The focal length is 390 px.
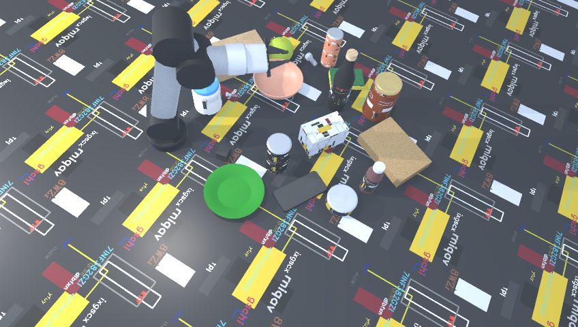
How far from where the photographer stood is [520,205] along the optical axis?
1144mm

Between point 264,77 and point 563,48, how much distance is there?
1139 mm

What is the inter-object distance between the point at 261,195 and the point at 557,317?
0.817m

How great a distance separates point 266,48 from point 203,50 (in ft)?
0.494

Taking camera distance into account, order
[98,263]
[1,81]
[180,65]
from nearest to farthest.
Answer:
[180,65] → [98,263] → [1,81]

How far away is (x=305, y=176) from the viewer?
1.118 m

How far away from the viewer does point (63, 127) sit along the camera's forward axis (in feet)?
3.716

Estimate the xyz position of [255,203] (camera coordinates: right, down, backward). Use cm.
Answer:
(-8.9, 10.7, -105.8)

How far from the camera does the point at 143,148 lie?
1124mm

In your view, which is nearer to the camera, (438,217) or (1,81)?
(438,217)

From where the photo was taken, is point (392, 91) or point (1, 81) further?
point (1, 81)

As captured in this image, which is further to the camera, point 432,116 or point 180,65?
point 432,116

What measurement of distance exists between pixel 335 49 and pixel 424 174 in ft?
1.572

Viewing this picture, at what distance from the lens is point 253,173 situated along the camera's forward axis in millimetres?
1097

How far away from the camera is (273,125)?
120.0 centimetres

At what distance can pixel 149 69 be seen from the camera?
4.136ft

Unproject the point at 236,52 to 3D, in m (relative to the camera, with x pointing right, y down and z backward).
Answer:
(-0.117, -0.246, -0.874)

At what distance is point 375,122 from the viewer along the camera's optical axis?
4.062ft

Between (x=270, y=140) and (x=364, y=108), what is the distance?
0.363m

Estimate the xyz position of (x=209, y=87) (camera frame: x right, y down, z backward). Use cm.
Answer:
(-22.5, -21.5, -111.4)

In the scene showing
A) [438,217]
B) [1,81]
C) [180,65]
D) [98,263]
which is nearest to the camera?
[180,65]

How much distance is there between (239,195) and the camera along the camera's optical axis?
1076mm

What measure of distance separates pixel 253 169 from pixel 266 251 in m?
0.228
